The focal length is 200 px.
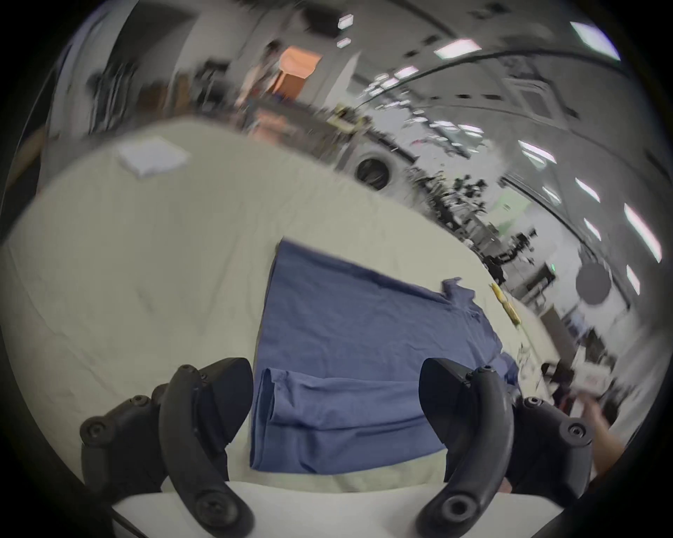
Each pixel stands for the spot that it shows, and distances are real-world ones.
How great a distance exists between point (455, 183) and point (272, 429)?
6.776 meters

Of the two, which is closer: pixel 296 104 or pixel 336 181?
pixel 336 181

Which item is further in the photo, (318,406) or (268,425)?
(318,406)

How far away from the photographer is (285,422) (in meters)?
0.159

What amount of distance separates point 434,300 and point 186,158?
73.2 centimetres

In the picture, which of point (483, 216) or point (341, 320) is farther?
point (483, 216)

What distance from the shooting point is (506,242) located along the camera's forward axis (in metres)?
3.764

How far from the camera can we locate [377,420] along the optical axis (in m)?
0.197

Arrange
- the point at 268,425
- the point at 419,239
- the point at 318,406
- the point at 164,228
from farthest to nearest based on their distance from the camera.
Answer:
the point at 419,239 > the point at 164,228 > the point at 318,406 > the point at 268,425

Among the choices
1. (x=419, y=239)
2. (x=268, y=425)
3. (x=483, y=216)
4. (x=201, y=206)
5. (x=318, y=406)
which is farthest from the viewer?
(x=483, y=216)

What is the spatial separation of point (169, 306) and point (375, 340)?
28.7cm

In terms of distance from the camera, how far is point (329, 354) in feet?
0.779

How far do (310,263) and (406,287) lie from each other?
21.5cm

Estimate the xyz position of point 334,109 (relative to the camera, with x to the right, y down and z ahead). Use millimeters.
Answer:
(-92, -5266, 5176)

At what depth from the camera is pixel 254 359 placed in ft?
0.642

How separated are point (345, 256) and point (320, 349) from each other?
219 mm

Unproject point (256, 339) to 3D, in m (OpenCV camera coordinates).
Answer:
(-0.095, 0.083, 0.214)

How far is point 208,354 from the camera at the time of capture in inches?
6.75

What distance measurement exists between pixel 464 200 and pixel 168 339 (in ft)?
18.240

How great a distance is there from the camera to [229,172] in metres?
0.414

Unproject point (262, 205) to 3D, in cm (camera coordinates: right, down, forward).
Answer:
(-15.8, -13.6, 39.0)

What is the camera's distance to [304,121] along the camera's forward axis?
1.281 m

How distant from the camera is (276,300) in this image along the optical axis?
0.254 meters
